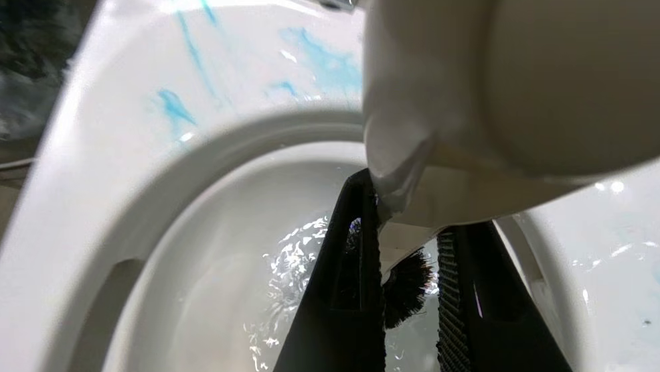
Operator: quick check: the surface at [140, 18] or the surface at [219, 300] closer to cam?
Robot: surface at [140, 18]
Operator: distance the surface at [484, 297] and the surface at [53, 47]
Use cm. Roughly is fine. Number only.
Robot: 61
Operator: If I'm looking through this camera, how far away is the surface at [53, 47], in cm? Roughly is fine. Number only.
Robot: 54
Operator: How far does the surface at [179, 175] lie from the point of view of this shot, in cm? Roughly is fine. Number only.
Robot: 26
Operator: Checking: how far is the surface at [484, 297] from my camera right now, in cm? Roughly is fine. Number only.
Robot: 9
